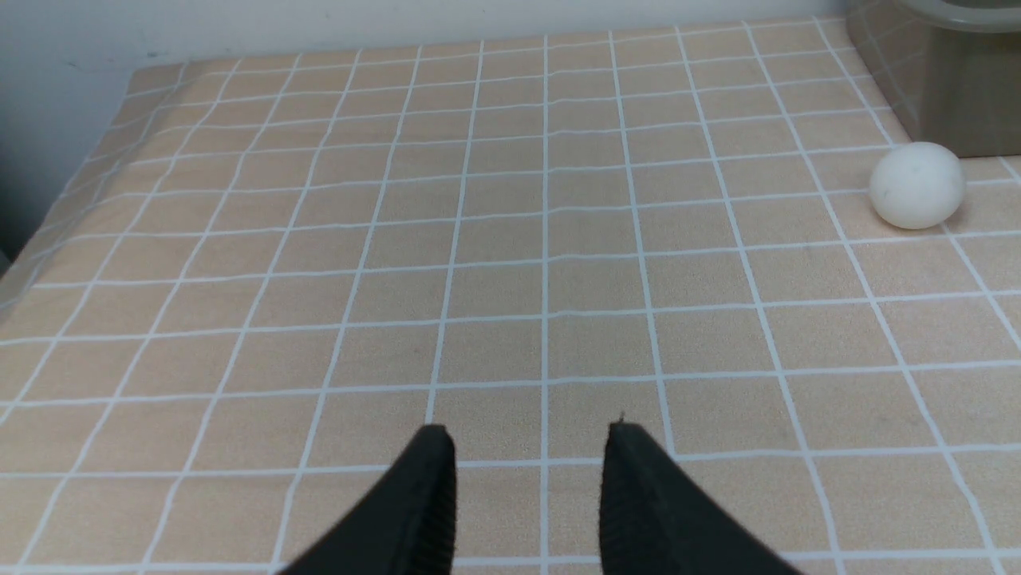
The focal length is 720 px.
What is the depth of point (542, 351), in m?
0.32
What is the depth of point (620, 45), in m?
0.52
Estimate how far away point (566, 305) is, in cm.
33.4
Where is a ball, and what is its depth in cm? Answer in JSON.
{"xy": [916, 184], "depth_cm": 32.5}
